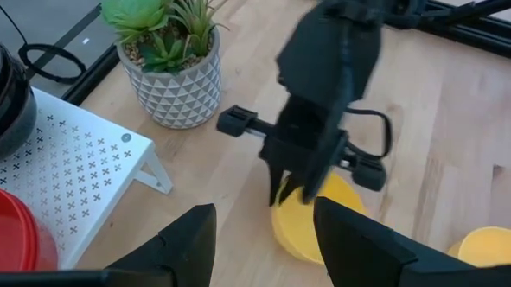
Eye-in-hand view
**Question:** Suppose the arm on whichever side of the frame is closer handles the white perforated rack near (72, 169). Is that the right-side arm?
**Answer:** no

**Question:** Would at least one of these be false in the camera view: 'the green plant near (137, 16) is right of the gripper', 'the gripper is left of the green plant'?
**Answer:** yes

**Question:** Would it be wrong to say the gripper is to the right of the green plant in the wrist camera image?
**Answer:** no

